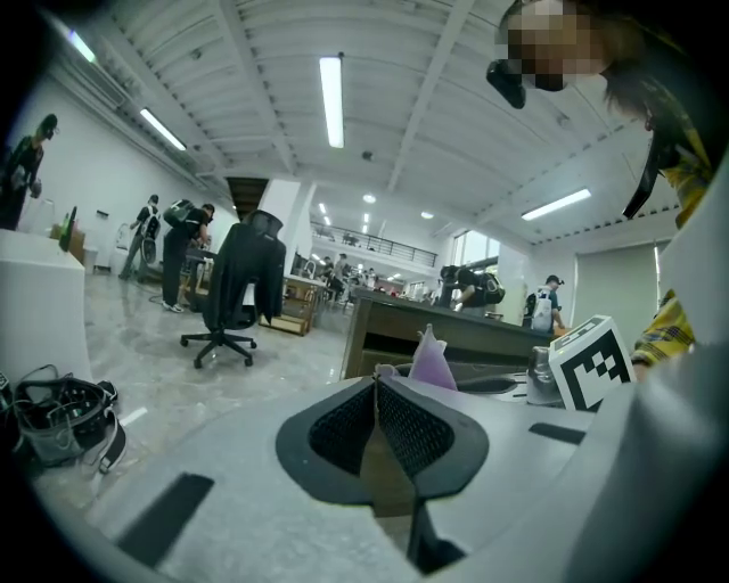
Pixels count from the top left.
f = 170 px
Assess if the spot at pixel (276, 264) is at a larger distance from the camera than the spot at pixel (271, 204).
No.
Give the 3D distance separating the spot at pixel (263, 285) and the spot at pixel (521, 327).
1.5m.
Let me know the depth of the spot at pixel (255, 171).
2.7m.
